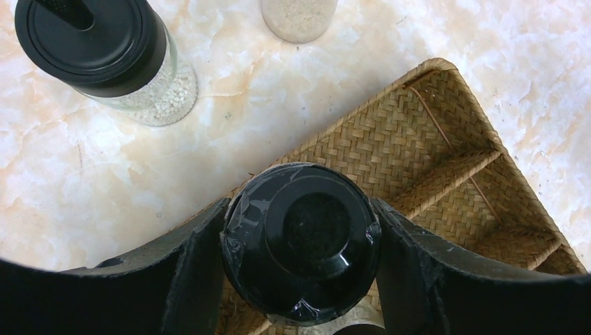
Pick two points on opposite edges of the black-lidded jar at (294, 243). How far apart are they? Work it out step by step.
True size ~ 5.8 cm
Endpoints: (221, 236), (378, 251)
Size in pixels = sqrt((378 - 221)**2 + (251 - 236)**2) = 158 px
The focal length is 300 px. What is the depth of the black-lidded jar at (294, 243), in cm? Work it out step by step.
Depth = focal length * true size / size in pixels = 300 * 5.8 / 158 = 11.0 cm
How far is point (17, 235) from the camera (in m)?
0.236
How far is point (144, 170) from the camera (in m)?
0.250
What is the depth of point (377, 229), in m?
0.116
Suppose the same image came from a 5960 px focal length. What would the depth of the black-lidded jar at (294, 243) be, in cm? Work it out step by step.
Depth = focal length * true size / size in pixels = 5960 * 5.8 / 158 = 218.8 cm
